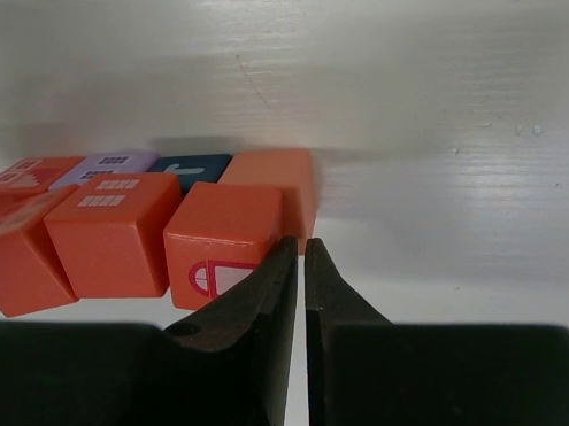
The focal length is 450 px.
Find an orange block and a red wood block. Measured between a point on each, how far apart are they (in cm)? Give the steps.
Orange block: pixel (107, 226), depth ~ 12.5 cm
Red wood block: pixel (10, 258), depth ~ 13.4 cm
Offset across the image ~ 3.5 cm
Depth offset = 13.4 - 12.5 = 0.9 cm
Straight-line distance = sqrt(offset across the image**2 + depth offset**2) = sqrt(3.5**2 + 0.9**2) = 3.6 cm
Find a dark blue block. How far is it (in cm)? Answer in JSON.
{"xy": [194, 169], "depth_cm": 16.4}
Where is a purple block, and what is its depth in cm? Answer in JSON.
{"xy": [130, 161], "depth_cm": 17.2}
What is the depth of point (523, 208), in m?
0.18
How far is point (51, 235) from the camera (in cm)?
12.9
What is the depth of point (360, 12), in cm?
14.7
